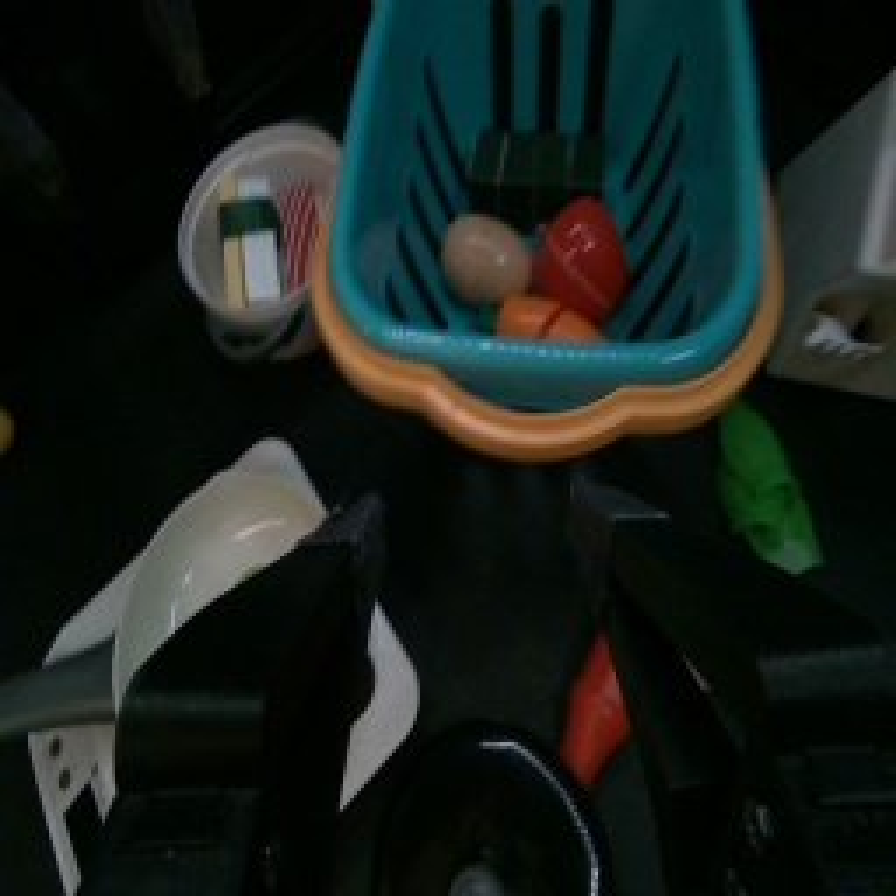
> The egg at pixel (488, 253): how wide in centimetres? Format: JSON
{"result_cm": 5.1}
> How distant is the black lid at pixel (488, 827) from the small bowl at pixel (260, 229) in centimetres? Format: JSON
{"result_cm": 27.9}
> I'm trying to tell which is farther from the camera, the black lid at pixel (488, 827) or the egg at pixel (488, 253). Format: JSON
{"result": "egg"}
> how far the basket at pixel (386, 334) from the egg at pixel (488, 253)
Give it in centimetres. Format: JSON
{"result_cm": 13.2}
